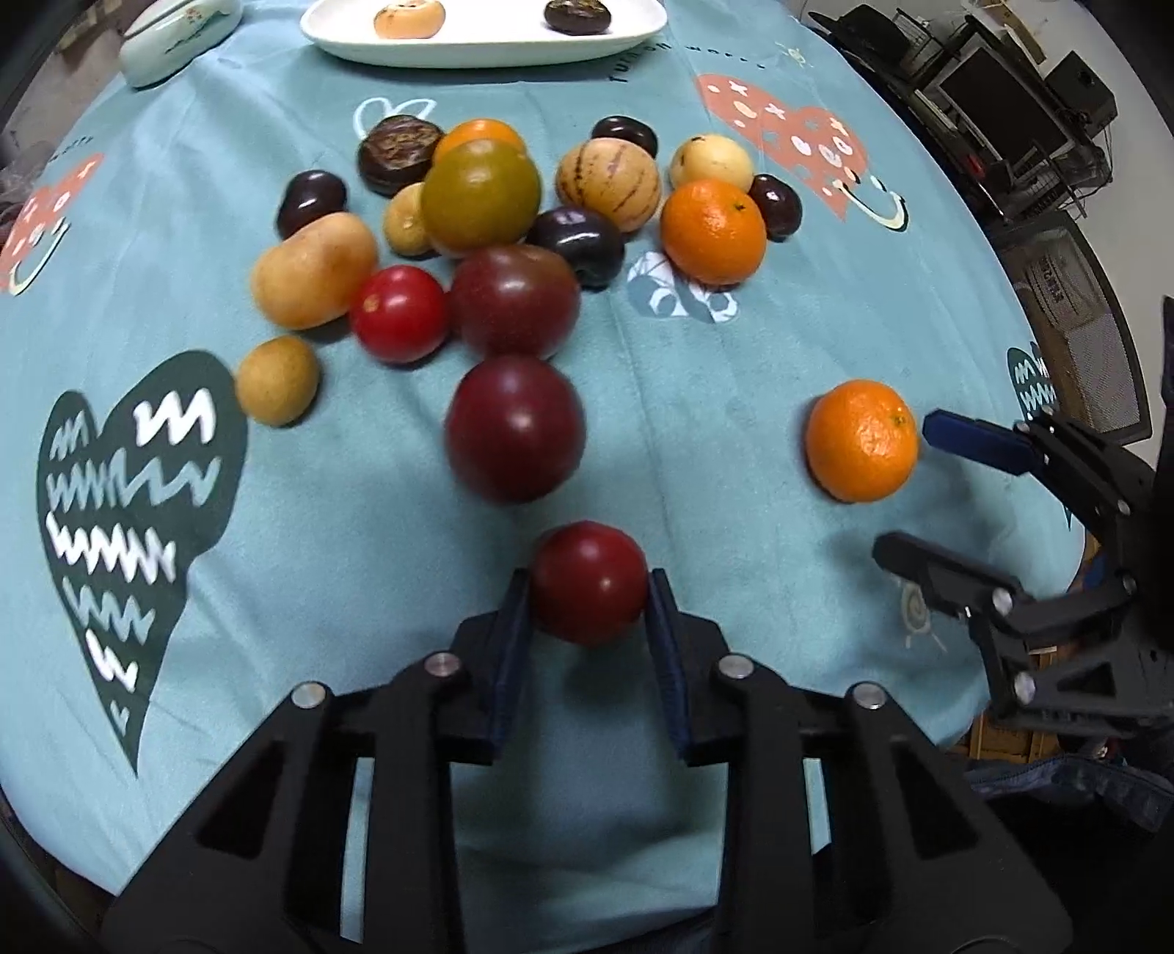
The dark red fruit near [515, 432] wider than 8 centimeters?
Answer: nope
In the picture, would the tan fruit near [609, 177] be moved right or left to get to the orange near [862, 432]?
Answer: right
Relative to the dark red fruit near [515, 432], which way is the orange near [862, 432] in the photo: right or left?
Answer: right
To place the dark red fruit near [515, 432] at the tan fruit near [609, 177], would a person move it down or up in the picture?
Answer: up
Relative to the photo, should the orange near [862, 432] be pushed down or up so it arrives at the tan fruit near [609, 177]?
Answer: up
